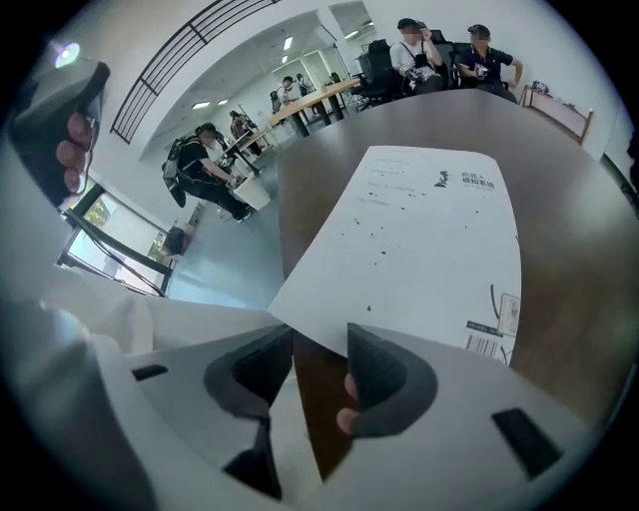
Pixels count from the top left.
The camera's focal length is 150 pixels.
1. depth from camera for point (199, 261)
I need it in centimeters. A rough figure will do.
218
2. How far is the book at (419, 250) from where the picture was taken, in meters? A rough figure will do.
0.11
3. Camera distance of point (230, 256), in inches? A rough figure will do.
70
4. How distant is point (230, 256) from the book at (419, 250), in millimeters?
2067
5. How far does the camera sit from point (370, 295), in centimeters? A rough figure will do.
13
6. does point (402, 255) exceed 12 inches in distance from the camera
Nope
